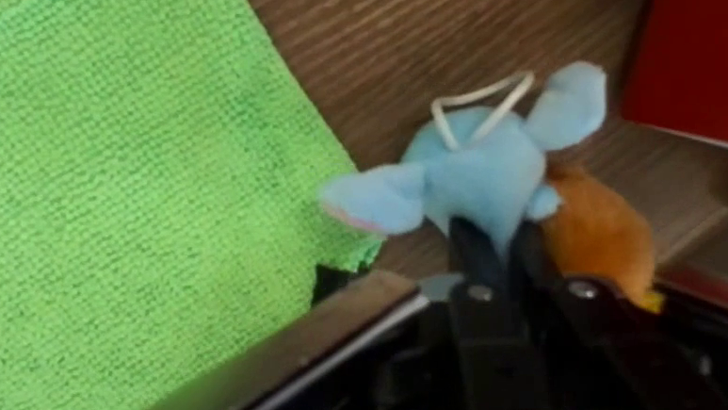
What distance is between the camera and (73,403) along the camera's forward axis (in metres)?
0.182

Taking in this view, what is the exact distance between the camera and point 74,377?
18.1cm

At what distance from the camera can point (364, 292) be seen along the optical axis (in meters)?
0.125

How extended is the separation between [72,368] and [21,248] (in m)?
0.034

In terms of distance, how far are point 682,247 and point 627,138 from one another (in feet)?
0.129

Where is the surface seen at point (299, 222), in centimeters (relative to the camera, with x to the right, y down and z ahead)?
(-1.7, 0.5, 18.0)

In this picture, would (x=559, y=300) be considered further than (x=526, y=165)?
No

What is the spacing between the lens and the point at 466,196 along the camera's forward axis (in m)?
0.161

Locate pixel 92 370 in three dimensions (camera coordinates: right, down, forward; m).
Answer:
(-0.070, 0.043, 0.181)

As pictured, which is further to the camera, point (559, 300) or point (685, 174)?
point (685, 174)

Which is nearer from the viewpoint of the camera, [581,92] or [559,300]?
[559,300]

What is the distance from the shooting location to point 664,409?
0.088 meters

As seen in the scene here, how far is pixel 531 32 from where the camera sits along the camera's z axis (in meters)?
0.178

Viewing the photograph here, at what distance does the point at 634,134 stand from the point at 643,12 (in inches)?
1.29

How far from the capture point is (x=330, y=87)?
174 mm

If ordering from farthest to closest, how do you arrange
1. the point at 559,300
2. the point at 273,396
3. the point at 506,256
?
the point at 506,256 → the point at 559,300 → the point at 273,396

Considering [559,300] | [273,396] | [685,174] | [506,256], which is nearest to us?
[273,396]

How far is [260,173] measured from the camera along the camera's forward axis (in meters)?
0.175

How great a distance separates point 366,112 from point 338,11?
1.02 inches

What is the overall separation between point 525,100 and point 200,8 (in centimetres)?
8.5

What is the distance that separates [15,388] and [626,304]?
149 millimetres

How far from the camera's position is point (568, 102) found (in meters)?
0.162

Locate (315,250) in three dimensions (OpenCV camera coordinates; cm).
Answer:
(-1.3, 1.2, 18.2)
